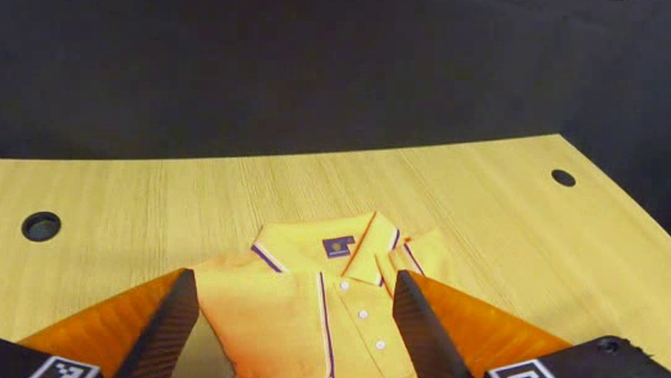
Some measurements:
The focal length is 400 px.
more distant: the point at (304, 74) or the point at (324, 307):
point at (304, 74)
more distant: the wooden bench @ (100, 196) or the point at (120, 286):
wooden bench @ (100, 196)
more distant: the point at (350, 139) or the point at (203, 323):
point at (350, 139)
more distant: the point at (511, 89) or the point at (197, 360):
point at (511, 89)
